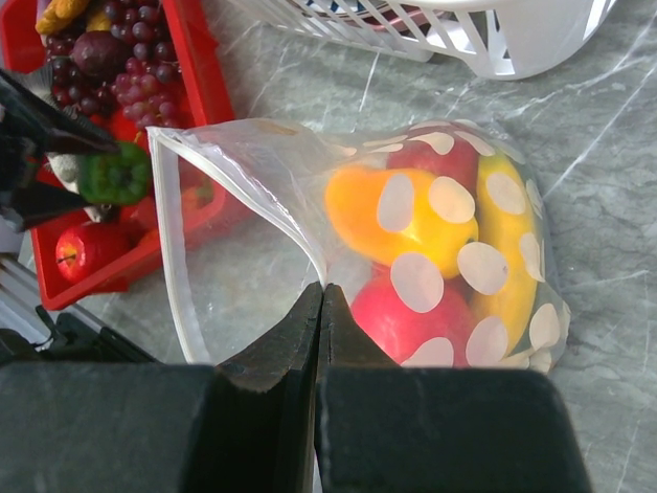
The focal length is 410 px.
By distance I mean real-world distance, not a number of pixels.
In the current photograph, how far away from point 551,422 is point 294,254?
0.38m

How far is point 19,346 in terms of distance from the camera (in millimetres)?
437

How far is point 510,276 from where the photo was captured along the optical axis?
231mm

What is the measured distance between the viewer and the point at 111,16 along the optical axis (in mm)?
466

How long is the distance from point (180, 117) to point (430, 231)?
374 mm

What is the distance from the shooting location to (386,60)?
1.239ft

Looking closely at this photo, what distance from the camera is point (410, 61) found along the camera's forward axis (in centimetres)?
36.6

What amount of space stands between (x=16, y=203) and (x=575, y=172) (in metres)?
0.48

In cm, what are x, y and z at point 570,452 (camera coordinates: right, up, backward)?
(1.8, -1.5, -3.0)

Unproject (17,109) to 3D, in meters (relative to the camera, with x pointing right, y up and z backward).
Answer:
(-0.255, 0.112, -0.338)

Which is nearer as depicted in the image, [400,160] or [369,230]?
[369,230]

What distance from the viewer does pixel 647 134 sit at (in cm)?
28.0

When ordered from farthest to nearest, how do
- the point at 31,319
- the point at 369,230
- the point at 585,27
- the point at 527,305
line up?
the point at 31,319
the point at 585,27
the point at 527,305
the point at 369,230

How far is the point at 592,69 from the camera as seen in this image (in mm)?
298

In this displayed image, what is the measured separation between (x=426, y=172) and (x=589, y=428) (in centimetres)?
22.2

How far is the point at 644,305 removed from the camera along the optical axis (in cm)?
27.5

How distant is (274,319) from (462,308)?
241 millimetres

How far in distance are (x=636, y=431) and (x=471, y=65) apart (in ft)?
0.92

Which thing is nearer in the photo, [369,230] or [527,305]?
[369,230]

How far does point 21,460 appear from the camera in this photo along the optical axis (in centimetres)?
3.0

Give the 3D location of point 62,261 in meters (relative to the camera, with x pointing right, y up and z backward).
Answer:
(-0.304, -0.017, -0.473)

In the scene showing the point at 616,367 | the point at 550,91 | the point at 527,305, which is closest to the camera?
the point at 527,305

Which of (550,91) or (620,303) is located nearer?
(620,303)
